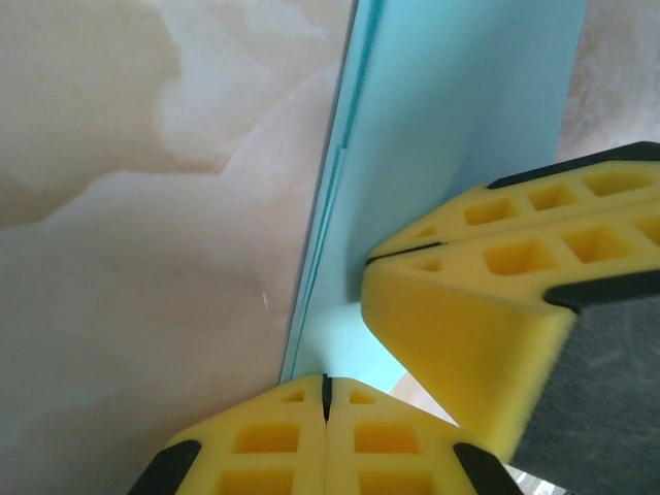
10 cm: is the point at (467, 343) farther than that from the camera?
Nope
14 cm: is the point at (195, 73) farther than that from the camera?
Nope
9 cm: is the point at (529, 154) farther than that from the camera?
Yep
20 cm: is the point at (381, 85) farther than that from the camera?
Nope
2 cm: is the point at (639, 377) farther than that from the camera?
Yep
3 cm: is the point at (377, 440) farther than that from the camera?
Yep
